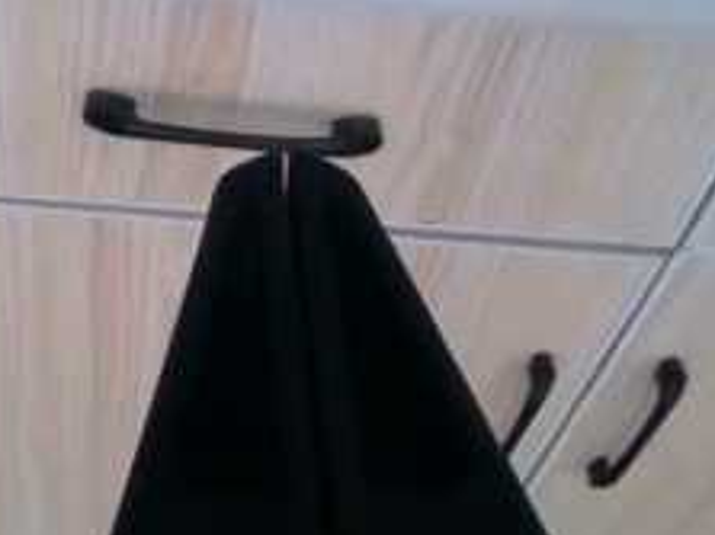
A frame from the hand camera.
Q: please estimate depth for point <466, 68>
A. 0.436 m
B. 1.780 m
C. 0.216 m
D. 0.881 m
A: A
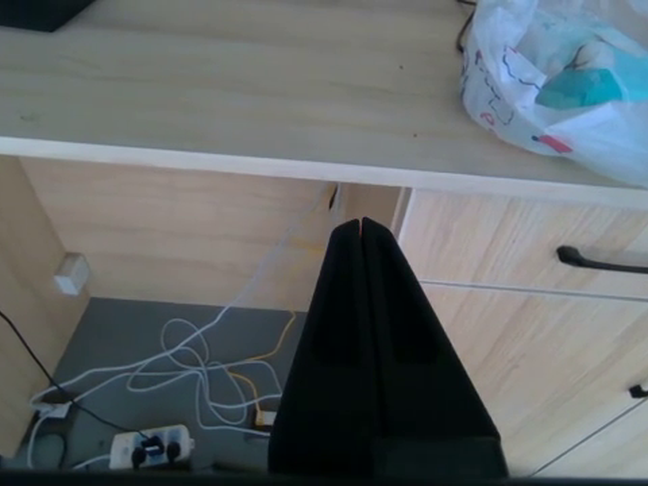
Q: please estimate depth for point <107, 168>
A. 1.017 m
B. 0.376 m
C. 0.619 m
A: A
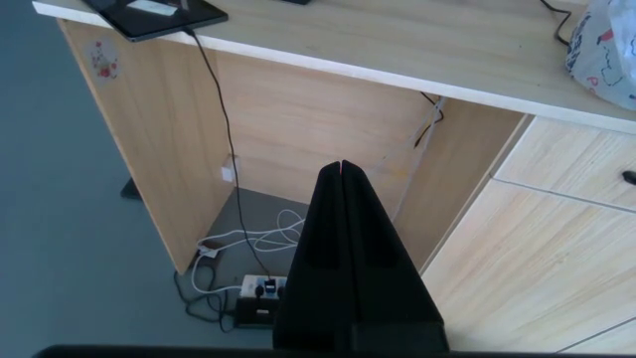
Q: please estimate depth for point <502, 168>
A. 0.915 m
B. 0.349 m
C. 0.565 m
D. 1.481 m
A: C
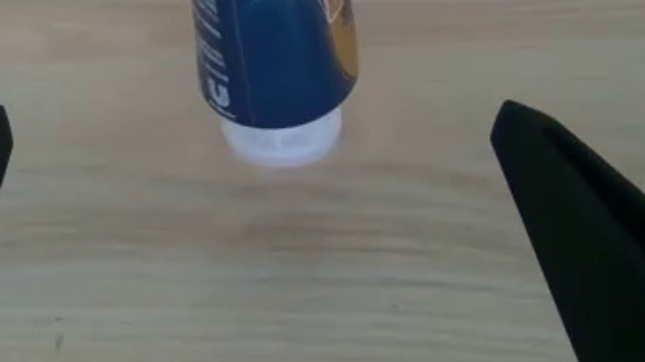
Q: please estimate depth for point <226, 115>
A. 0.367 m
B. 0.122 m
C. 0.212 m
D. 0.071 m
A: C
